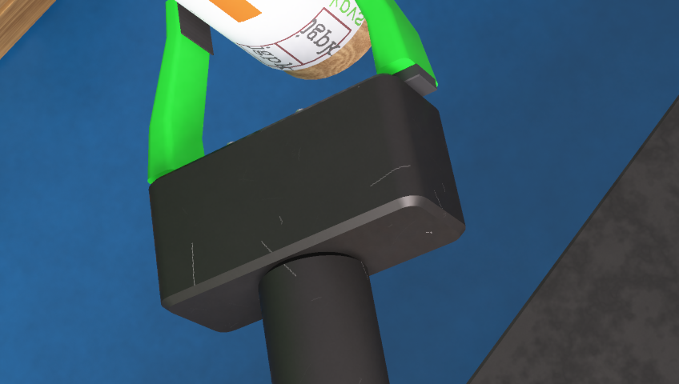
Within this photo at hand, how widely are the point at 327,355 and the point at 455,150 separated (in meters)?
1.083

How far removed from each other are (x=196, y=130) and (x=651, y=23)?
1111 mm

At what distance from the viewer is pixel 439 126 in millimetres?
525

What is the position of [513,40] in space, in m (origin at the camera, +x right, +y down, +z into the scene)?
(0.210, -0.183, 1.587)

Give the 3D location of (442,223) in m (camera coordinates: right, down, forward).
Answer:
(0.039, 0.012, 0.496)

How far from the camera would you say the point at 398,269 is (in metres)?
1.502

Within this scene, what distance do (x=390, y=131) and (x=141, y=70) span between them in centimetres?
113.2

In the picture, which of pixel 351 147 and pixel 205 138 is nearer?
pixel 351 147

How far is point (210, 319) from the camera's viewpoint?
0.540 m

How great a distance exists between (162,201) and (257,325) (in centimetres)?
95.8

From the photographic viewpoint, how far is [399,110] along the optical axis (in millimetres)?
496

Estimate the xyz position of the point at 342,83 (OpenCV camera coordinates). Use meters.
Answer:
(0.003, -0.130, 1.574)

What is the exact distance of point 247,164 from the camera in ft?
1.711

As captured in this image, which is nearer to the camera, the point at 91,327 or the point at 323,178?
the point at 323,178

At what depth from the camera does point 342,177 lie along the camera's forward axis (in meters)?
0.495

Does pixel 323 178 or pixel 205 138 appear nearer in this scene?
pixel 323 178

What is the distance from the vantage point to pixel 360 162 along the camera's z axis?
493 millimetres

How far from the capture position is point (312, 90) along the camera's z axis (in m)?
1.573

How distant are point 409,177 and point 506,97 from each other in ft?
3.615

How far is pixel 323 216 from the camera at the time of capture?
0.493 m

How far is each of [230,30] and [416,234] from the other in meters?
0.141
